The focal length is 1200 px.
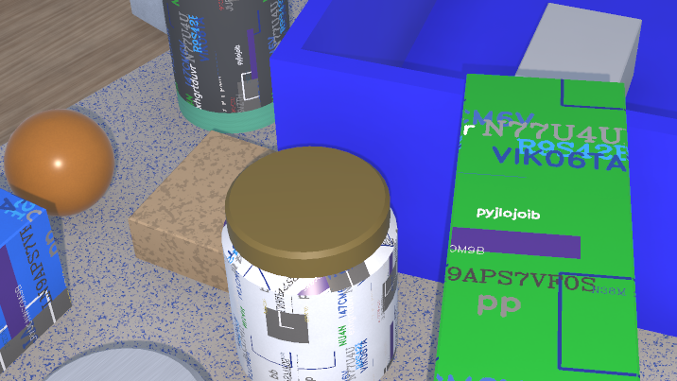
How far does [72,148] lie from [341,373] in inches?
7.42

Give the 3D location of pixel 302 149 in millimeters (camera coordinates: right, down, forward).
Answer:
(-16, -18, 531)

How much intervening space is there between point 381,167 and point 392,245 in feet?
0.205

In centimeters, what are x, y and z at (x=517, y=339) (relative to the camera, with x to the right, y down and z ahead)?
(5.6, 4.7, 37.6)

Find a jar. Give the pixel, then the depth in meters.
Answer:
[312,273], 0.489 meters

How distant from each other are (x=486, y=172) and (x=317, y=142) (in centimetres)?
14.8

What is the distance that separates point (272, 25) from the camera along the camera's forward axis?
0.660 meters

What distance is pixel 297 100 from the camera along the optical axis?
55.5 cm

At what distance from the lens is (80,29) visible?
2219 millimetres

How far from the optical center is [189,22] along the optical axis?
64.8cm

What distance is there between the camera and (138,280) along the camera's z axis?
0.611 m

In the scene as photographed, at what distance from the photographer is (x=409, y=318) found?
0.585m

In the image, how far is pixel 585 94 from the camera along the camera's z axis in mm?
467

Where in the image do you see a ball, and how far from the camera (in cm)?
(60, 162), 60.9 cm

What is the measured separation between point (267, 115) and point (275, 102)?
134mm

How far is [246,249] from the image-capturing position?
0.494m
